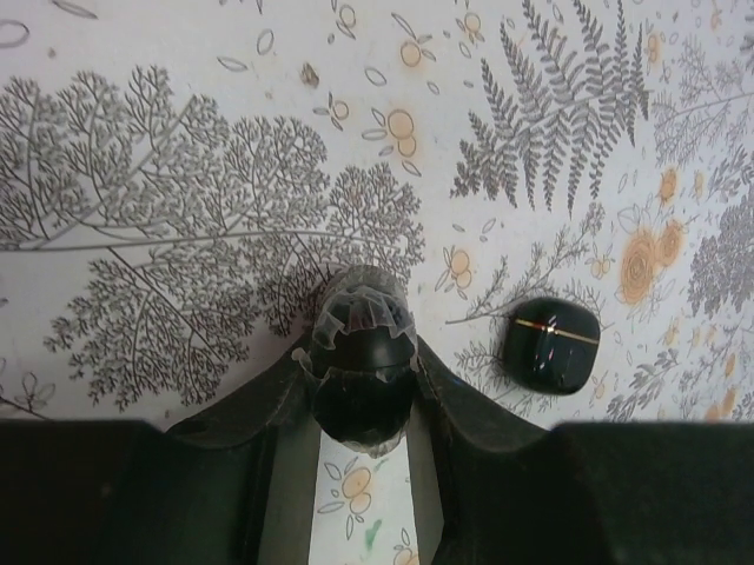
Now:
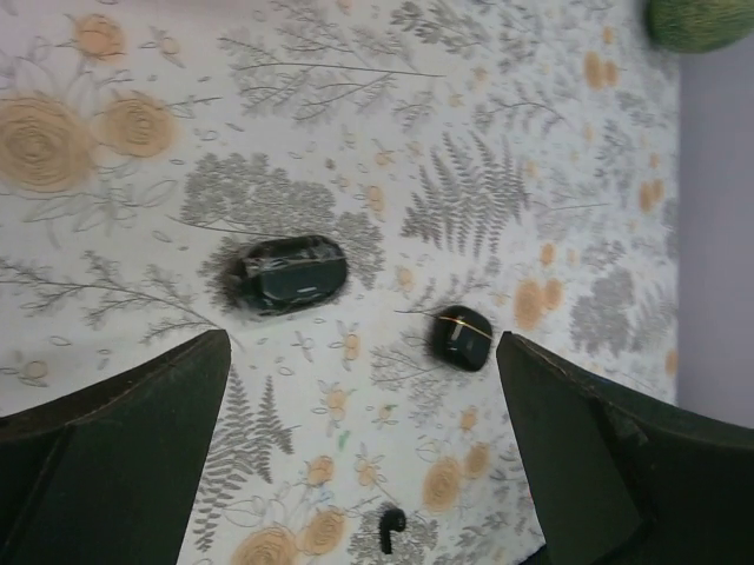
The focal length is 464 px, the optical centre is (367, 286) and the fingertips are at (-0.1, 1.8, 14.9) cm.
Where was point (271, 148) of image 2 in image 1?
[182, 52]
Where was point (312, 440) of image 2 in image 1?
[325, 550]
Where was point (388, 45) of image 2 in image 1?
out of view
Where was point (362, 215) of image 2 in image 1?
[380, 170]
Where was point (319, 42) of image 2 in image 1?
out of view
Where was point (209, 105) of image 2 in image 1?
out of view
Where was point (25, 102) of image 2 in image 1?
out of view
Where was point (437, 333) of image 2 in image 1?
[513, 345]
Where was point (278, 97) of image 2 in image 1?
out of view
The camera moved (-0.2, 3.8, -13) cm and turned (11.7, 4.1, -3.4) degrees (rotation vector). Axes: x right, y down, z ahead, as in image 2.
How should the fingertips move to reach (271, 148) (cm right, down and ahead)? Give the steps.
Same point in image 1: (182, 52)
Lens distortion: small
With the camera's turn undone = (182, 52) rotated by (-11.7, -4.1, 3.4) degrees = (170, 146)
Parallax in x = 170 - 271 = -101 px
Pixels from centre = 170 - 367 = -197 px
Depth = (focal length * move right - pixels from centre * move ahead) / parallax = (464 * (-0.2) - (-197) * (-13)) / (-101) = (-92.8 - 2561) / (-101) = -2653.8 / (-101) = 26.3 cm
Right of the camera = (x - centre x) * depth / focal length = (271 - 367) * 26.3 / 464 = -5.4 cm
Down from the camera = (y - centre y) * depth / focal length = (148 - 286) * 26.3 / 464 = -7.8 cm
From the fingertips = (right, down, depth) - fingertips = (-5.4, -7.8, 26.3) - (-0.1, 1.8, 14.9) = (-5.3, -9.6, 11.4) cm
Between the fingers? no
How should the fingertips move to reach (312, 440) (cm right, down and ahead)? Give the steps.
Same point in image 1: (325, 550)
Lens distortion: small
With the camera's turn undone = (325, 550) rotated by (-11.7, -4.1, 3.4) degrees = (260, 694)
Parallax in y = 694 - 440 = 254 px
Pixels from centre = 694 - 286 = 408 px
Depth = (focal length * move down - pixels from centre * move ahead) / parallax = (464 * 3.8 - 408 * (-13)) / 254 = (1763.2 - (-5304)) / 254 = 7067.2 / 254 = 27.8 cm
Right of the camera = (x - centre x) * depth / focal length = (312 - 367) * 27.8 / 464 = -3.3 cm
Down from the camera = (y - centre y) * depth / focal length = (440 - 286) * 27.8 / 464 = 9.2 cm
From the fingertips = (right, down, depth) - fingertips = (-3.3, 9.2, 27.8) - (-0.1, 1.8, 14.9) = (-3.2, 7.4, 12.9) cm
Between the fingers? no
